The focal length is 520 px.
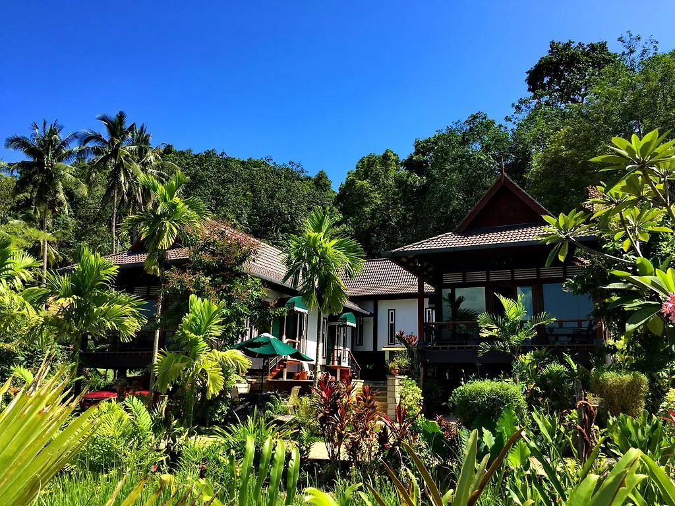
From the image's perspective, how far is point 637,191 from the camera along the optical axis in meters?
3.17

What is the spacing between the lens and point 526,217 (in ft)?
54.0

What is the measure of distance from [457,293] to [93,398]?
1066 centimetres

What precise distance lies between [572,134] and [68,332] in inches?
906

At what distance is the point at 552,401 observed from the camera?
9773 millimetres

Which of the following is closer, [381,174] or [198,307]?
[198,307]

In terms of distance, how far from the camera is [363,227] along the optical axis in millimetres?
36375

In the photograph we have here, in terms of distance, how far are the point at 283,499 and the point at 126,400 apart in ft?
13.1

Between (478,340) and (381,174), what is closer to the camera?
(478,340)

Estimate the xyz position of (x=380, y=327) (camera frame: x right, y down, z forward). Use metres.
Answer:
(2.02, 3.53, 24.89)

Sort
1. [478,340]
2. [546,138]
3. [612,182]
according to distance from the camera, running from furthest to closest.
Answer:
1. [546,138]
2. [478,340]
3. [612,182]

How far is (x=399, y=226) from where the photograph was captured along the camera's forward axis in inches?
1364

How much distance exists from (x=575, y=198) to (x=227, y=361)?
20.1 meters

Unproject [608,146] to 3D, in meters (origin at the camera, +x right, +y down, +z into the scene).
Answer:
(1.67, -0.66, 3.22)

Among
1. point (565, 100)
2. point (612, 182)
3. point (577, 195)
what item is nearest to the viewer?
point (612, 182)

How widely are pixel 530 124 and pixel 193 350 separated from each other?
102 feet

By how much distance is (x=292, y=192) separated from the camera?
1447 inches

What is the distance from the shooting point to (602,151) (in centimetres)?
2289

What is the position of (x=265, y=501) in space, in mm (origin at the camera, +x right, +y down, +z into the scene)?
(-414, 1437, 3029)

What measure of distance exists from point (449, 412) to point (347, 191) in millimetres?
27378

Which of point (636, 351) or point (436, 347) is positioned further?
point (436, 347)

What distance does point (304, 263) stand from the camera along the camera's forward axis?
15273mm

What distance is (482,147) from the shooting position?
33.4 metres
